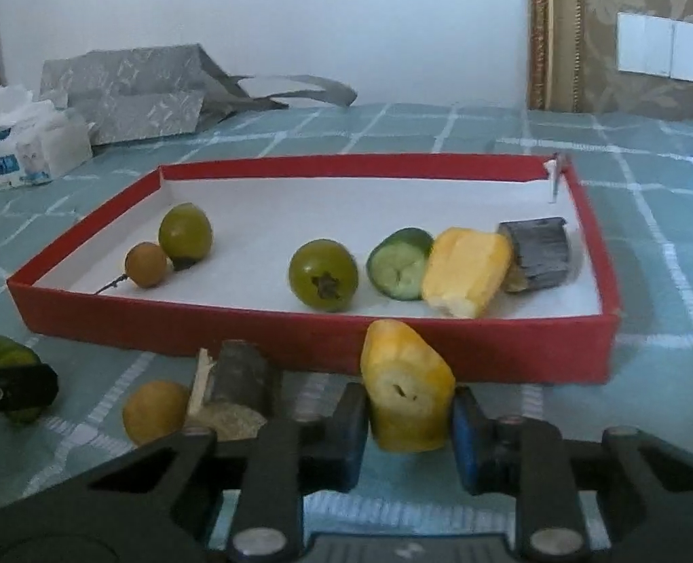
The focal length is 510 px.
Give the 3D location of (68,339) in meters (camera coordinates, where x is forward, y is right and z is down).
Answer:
(0.251, -0.156, 0.032)

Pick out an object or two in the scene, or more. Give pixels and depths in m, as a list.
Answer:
- grey-barked chunk (237, 390): 0.165 m
- small orange-brown round fruit (155, 411): 0.171 m

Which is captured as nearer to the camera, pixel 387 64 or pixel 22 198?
pixel 22 198

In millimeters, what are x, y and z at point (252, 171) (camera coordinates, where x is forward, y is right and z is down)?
(382, -74, -84)

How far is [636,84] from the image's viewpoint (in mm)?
608

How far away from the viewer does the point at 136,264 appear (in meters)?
0.275

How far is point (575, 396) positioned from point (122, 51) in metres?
0.660

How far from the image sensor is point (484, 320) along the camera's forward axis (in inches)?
7.01

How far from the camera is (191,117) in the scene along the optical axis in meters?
0.592

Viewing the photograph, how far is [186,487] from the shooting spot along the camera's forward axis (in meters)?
0.073

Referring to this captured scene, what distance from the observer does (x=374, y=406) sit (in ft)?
0.417

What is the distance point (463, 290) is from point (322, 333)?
0.064 meters

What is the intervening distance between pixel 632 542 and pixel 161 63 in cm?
67.2

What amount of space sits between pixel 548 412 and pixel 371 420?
8.7 cm

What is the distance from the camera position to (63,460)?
17.6cm

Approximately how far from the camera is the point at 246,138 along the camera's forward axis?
0.571 meters

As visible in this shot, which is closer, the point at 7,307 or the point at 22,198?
the point at 7,307

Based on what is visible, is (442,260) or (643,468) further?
(442,260)
